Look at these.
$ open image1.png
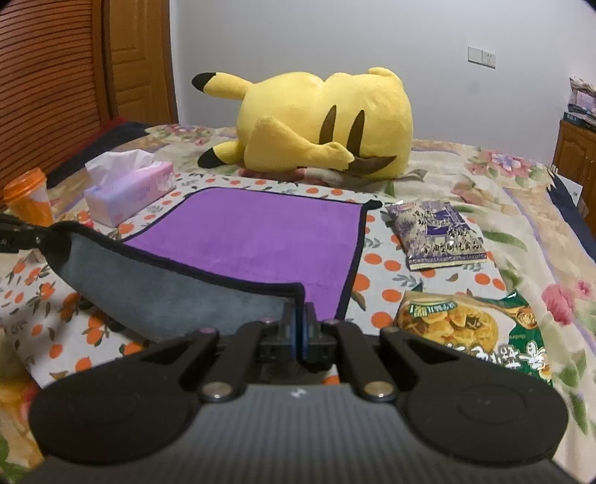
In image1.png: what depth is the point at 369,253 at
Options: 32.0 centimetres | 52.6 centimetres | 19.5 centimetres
32.0 centimetres
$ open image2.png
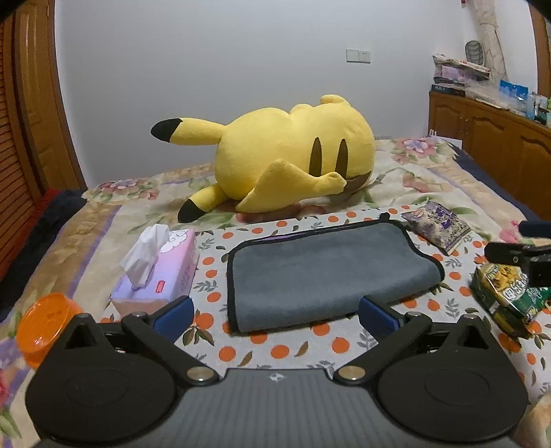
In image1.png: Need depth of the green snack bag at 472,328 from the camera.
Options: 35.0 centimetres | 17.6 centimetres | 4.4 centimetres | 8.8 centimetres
17.6 centimetres
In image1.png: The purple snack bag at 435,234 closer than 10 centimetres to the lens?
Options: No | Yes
No
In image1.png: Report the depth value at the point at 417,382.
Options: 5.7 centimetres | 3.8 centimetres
5.7 centimetres
